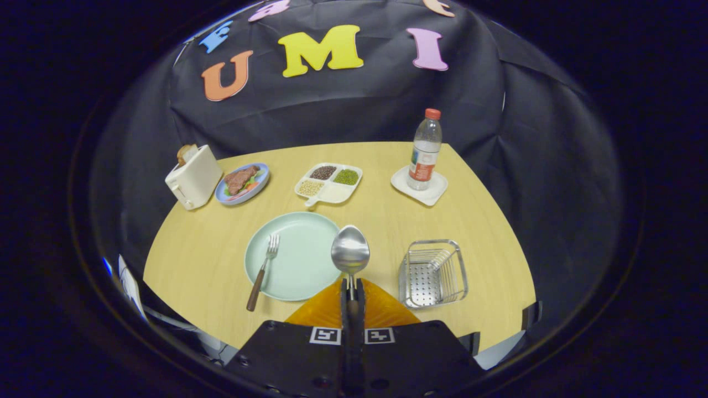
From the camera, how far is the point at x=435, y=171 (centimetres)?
Looks like 50.6 cm.
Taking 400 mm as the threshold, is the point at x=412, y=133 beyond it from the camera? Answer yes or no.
Yes
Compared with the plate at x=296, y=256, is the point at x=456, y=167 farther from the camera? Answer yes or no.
Yes
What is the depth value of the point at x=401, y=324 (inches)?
Close to 2.7 in.
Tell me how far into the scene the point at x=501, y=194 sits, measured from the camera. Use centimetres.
The depth is 73.5 cm.
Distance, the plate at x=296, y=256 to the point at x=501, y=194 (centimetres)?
I'd say 100.2 cm.
